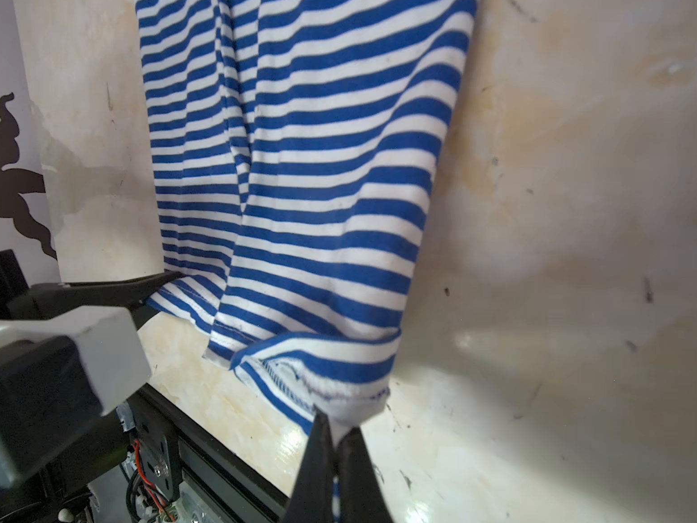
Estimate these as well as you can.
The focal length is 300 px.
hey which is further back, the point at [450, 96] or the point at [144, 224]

the point at [144, 224]

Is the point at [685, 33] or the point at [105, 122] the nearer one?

the point at [685, 33]

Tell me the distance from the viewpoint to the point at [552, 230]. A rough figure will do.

0.09 m

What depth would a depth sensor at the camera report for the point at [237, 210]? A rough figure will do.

0.16 m

